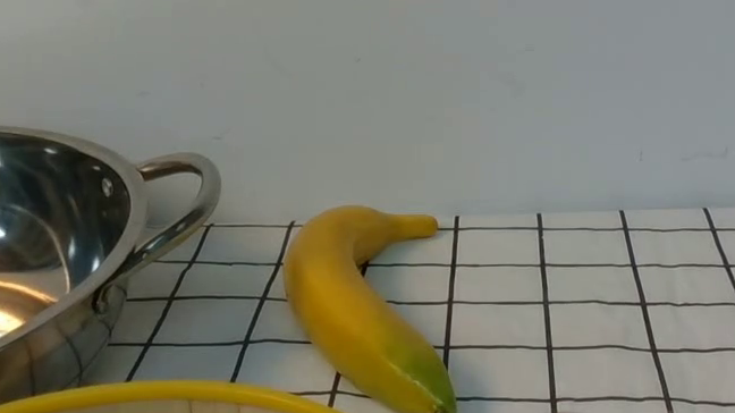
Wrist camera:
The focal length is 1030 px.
Is the point at (273, 14) farther from the camera than the point at (311, 321)? Return a boolean. -> True
Next, the distance between the point at (273, 14) and the point at (311, 321). (in centimeters) Tell me briefly. -> Looks like 18.6 centimetres.
Estimate the true distance between the point at (37, 45) and the point at (701, 45). (in centimeters) Answer in a sentence. -> I'd say 36.5 centimetres.
Judging from the image, how far is the point at (548, 407) from the point at (394, 67) in centimeters? Answer in a sentence. -> That's roughly 22.4 centimetres.
What is the distance between the camera and the point at (37, 45) in centimeters? Answer in a sentence. -> The camera is 58.1 centimetres from the point at (37, 45).
